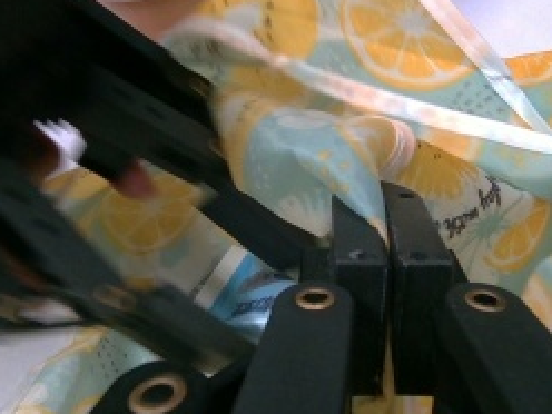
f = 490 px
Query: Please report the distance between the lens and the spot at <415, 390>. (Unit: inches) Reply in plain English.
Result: The camera sees the spot at <415, 390> at a depth of 3 in.
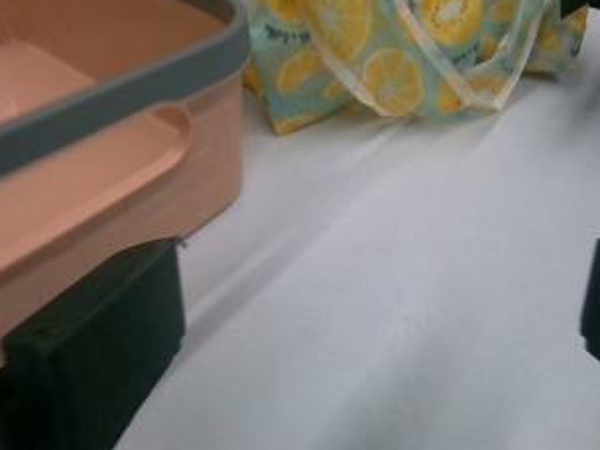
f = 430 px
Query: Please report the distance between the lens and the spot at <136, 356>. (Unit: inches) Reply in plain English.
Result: The camera sees the spot at <136, 356> at a depth of 3 in.
